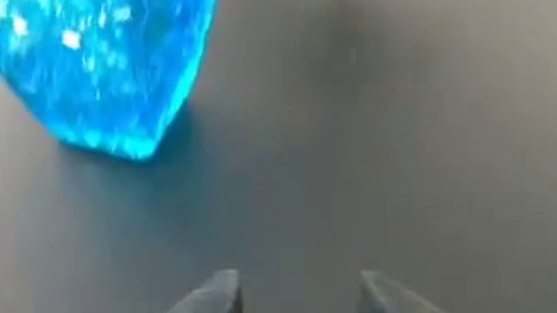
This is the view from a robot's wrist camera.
Q1. Estimate how far from the lens the blue vase located at (90,21) is. I need it in cm. Use a full sentence.
A1. The distance from the camera to the blue vase located at (90,21) is 15.0 cm.

Q2. Depth estimate for the surface at (454,48), please. I need it in cm. Use a full sentence.
A2. The estimated depth of the surface at (454,48) from the camera is 27.2 cm.

Q3. What's the range from the camera to the surface at (126,105)? I need it in cm. Use a full sentence.
A3. Looking through the camera, the surface at (126,105) is about 17.6 cm away.

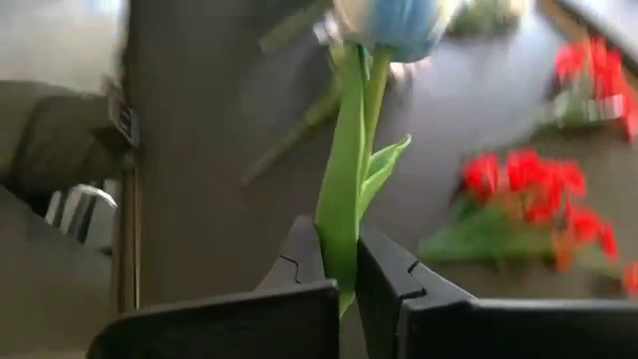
Q4. Estimate how far from the lens the surface at (19,171) is. I need it in cm. Use a full sentence.
A4. The distance from the camera to the surface at (19,171) is 55.5 cm.

Q5. Depth estimate for the surface at (311,76), please. I need it in cm. Use a full sentence.
A5. The estimated depth of the surface at (311,76) from the camera is 45.0 cm.

Q6. What's the range from the camera to the surface at (321,65)? I need it in cm. Use a full sentence.
A6. Looking through the camera, the surface at (321,65) is about 46.1 cm away.

